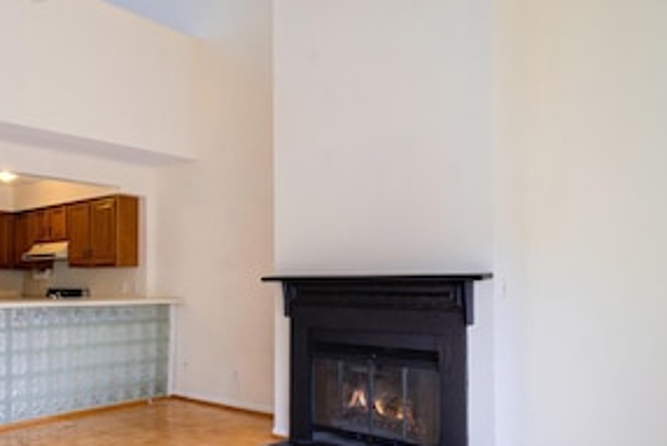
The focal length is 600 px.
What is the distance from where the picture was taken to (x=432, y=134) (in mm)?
4173

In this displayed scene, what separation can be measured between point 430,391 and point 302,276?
1.12 metres

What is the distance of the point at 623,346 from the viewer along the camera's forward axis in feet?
13.6

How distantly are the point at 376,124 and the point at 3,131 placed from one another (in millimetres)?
2822

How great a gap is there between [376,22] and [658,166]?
188cm

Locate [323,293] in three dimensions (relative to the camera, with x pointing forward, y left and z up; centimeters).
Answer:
(431, 11, -50)

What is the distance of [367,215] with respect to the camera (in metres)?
4.34

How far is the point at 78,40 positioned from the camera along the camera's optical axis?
15.2 ft

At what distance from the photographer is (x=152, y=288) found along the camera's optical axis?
19.9 feet

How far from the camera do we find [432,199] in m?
4.16

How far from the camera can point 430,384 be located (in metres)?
4.05

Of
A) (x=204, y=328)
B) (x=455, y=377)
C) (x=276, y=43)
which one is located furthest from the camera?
(x=204, y=328)

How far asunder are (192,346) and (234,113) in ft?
7.57

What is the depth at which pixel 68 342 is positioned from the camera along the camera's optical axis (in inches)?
191

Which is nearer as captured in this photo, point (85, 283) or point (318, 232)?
point (318, 232)

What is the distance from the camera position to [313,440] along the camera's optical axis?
4363 mm

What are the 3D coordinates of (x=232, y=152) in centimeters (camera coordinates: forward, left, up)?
(573, 100, 65)

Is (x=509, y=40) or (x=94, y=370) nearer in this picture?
(x=509, y=40)

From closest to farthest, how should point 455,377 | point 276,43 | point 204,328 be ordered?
1. point 455,377
2. point 276,43
3. point 204,328

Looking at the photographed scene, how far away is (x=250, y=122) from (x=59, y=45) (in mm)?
1856

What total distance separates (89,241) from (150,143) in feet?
5.03

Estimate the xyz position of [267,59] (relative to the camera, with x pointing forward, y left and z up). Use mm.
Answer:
(5655, 660, 1465)
